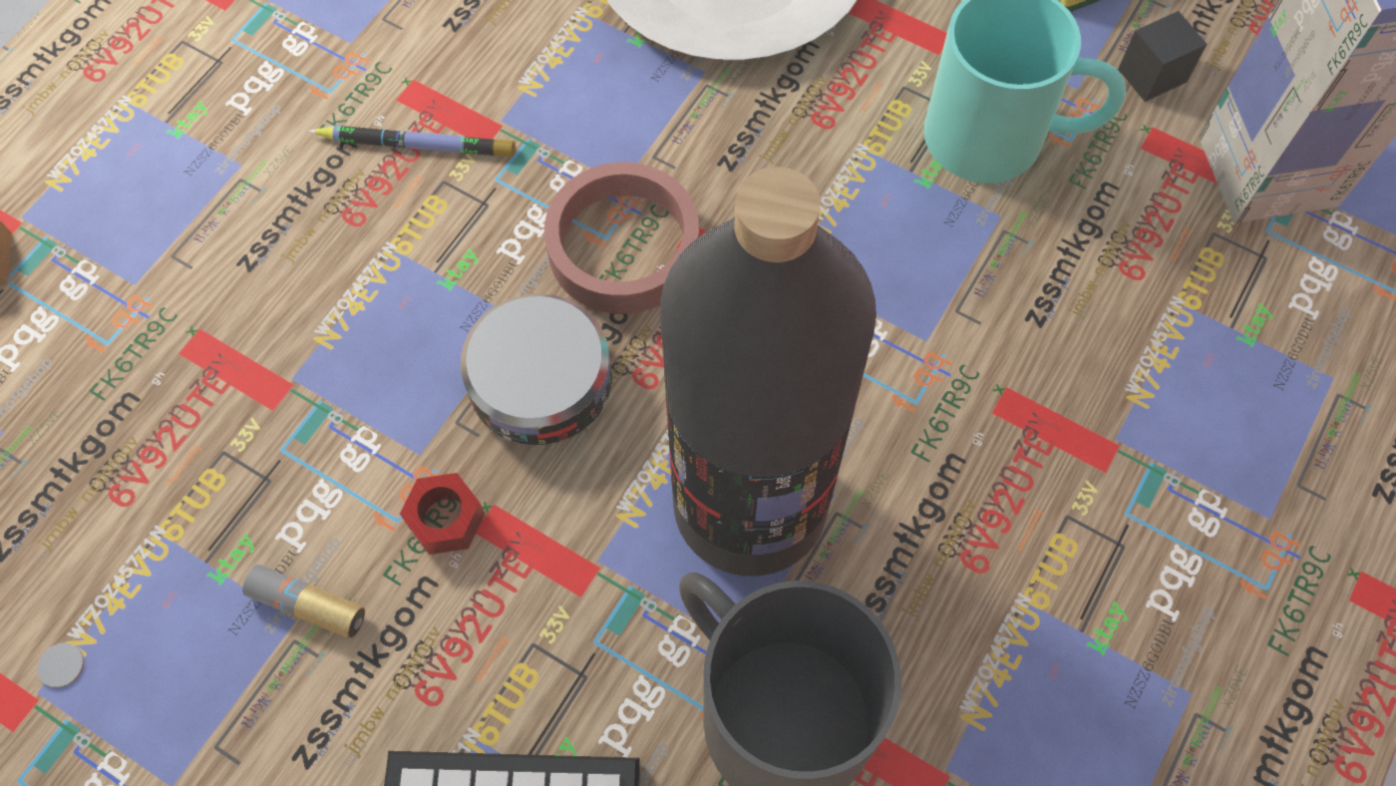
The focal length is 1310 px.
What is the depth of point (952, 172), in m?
0.833
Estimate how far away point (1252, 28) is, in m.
0.881
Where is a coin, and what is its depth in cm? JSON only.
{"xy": [60, 665], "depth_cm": 70.5}
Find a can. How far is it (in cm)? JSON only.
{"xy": [536, 369], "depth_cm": 74.0}
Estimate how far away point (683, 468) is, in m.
0.626
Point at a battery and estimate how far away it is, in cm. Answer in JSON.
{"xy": [303, 600], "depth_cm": 70.3}
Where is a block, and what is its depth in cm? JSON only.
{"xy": [1162, 56], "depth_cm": 82.4}
